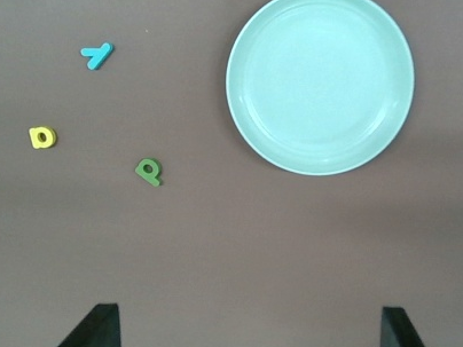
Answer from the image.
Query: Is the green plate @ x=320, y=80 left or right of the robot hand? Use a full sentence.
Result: Relative to my fingers, the green plate @ x=320, y=80 is on my right.
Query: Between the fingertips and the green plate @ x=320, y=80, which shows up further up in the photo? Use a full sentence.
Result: In the photo, the green plate @ x=320, y=80 appears further up.
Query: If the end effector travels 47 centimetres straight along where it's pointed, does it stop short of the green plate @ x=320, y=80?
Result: nope
